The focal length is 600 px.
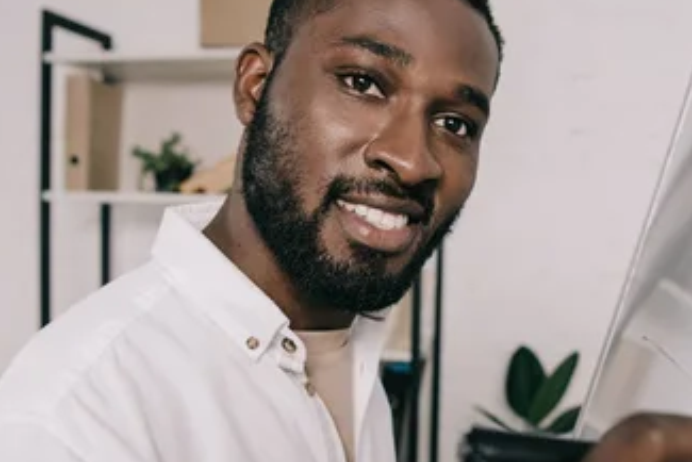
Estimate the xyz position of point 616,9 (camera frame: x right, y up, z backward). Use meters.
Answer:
(0.83, 0.68, -1.82)

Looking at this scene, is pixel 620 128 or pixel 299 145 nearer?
pixel 299 145

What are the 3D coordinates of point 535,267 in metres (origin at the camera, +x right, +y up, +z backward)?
(0.61, -0.12, -1.86)

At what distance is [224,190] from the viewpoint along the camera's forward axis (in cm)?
174

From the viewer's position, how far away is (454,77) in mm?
804

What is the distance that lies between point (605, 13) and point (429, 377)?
126 cm

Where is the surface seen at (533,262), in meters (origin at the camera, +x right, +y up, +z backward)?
(0.60, -0.10, -1.87)

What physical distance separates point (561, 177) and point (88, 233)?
1607mm

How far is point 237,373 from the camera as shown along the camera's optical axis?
0.76 m

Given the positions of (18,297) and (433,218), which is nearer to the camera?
(433,218)

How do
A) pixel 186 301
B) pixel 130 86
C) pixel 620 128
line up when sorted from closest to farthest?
1. pixel 186 301
2. pixel 620 128
3. pixel 130 86

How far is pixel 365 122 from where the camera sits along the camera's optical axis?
81cm

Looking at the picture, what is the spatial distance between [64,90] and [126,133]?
1.01 ft

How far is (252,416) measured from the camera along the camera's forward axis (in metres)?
0.73

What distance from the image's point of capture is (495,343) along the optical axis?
1882 millimetres

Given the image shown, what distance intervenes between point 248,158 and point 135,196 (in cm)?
93

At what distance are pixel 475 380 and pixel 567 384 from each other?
376 mm

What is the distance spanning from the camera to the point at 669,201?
64cm

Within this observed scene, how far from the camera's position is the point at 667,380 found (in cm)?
48

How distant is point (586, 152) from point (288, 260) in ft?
4.35

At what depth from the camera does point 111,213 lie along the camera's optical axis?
223 cm

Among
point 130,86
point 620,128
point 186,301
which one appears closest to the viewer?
point 186,301

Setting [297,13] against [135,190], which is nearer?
[297,13]
